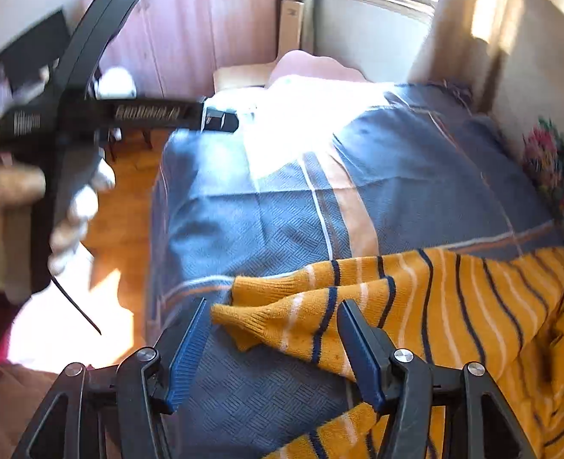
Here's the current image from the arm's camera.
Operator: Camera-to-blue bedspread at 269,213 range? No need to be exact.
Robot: 276 millimetres
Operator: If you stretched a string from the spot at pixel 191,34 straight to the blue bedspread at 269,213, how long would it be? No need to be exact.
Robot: 1368 millimetres
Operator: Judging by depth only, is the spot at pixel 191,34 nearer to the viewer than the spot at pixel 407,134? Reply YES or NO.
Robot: NO
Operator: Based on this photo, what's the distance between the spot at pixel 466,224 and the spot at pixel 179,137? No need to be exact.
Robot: 400 millimetres
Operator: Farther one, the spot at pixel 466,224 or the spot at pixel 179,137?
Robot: the spot at pixel 179,137
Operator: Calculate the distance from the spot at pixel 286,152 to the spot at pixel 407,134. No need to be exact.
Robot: 193 millimetres
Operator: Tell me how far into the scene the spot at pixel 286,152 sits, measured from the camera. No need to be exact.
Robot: 328 millimetres
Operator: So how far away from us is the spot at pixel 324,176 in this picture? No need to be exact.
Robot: 309 millimetres
